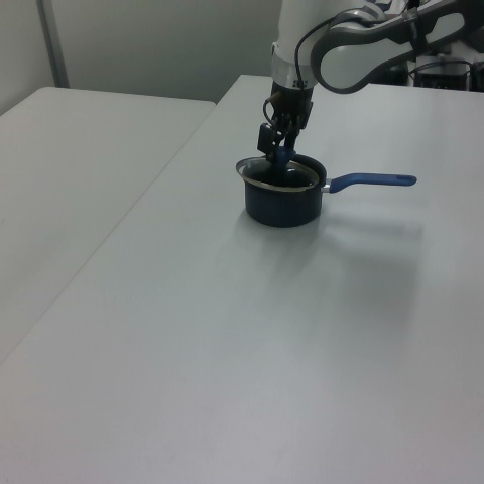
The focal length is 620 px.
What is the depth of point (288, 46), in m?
1.035
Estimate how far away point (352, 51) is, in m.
0.914
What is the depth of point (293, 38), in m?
1.017
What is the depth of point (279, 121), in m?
1.136
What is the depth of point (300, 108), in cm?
111.8
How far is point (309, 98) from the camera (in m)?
1.114
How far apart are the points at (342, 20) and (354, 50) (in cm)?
8.0
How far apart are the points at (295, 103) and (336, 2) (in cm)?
18.9
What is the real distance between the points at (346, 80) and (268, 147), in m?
0.249
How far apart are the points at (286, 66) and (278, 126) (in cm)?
12.6
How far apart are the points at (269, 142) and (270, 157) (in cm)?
5.4
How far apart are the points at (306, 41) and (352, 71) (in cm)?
12.6
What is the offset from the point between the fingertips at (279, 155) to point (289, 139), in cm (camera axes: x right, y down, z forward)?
2.0, -3.3, 0.0
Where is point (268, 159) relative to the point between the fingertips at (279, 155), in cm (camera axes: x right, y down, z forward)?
-2.6, 1.2, -3.1
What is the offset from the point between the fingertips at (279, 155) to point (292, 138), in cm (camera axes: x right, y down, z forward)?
2.5, -3.3, -0.6
